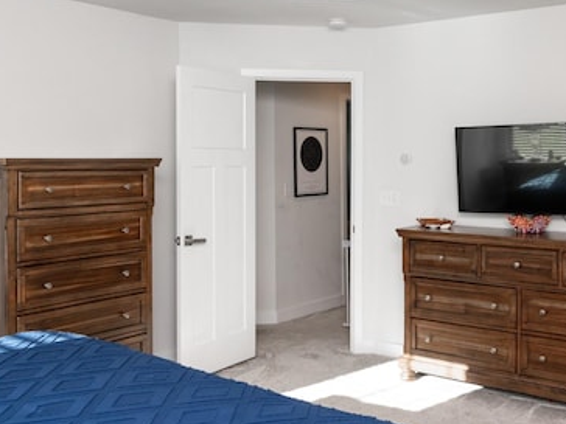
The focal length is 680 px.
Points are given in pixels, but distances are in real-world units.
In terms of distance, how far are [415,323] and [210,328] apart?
1.43 meters

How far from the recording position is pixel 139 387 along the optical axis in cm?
216

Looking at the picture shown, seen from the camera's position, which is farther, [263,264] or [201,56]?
[263,264]

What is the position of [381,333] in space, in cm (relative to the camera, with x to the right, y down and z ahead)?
(76, 93, 521)

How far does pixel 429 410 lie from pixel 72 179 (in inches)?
94.6

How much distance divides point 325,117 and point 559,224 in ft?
9.87

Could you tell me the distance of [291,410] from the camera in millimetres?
1943

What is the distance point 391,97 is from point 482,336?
191cm

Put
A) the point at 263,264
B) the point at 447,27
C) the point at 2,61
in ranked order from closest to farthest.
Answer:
1. the point at 2,61
2. the point at 447,27
3. the point at 263,264

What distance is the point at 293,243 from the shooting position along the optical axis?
21.1 ft

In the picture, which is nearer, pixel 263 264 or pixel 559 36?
pixel 559 36

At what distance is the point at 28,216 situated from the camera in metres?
3.61

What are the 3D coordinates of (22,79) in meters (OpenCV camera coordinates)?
(-1.51, -0.77, 4.14)

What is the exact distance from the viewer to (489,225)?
4622mm

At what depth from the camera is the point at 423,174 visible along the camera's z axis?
195 inches

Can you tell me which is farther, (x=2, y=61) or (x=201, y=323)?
(x=201, y=323)

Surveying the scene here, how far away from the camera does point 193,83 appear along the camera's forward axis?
4.63 meters

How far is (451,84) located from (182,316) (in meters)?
2.46

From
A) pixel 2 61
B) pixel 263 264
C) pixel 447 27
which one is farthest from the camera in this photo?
pixel 263 264

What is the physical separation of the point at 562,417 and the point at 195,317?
2.42 m

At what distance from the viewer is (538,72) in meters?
4.35

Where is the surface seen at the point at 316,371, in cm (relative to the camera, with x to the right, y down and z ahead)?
(24, 111, 478)

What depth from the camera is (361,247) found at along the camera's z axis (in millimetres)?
5234
